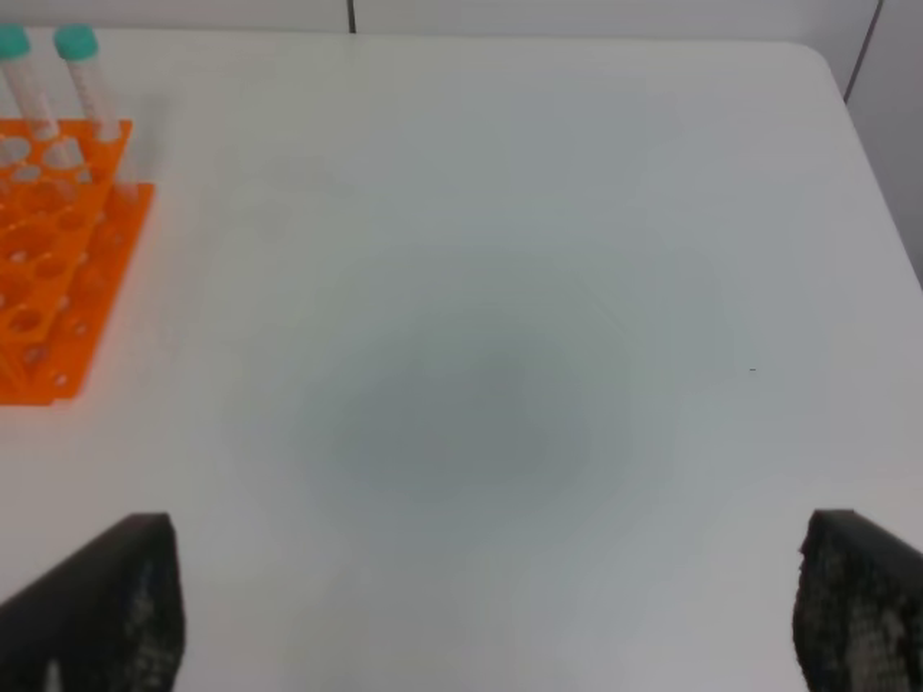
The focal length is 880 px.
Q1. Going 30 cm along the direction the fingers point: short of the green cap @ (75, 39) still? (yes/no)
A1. yes

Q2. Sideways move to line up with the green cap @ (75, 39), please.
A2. 18.9 cm to the left, roughly.

